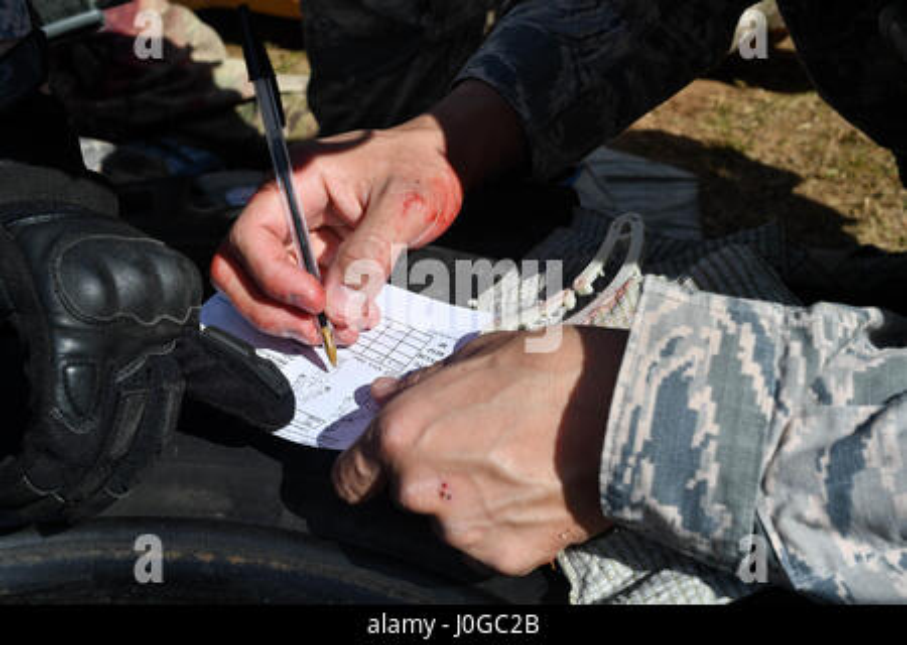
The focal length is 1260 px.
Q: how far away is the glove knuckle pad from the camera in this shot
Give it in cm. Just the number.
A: 55.4
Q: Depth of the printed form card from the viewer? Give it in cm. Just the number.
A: 65.3
